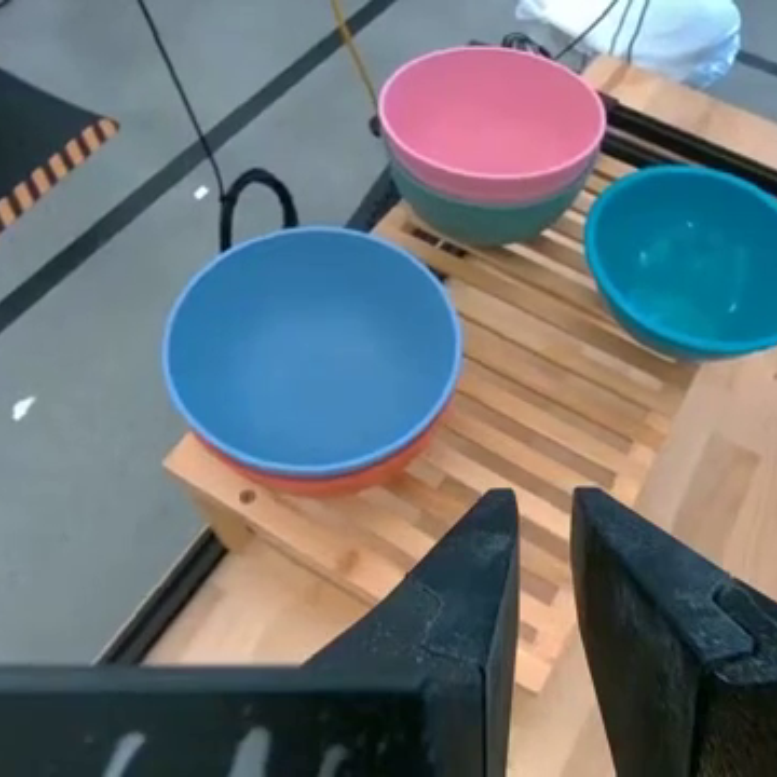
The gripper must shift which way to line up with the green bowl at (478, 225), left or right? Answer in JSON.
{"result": "left"}
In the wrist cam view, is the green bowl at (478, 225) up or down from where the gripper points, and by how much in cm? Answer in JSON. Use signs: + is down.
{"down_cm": -0.4}
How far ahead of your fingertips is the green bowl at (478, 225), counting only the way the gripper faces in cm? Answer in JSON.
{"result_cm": 37.3}
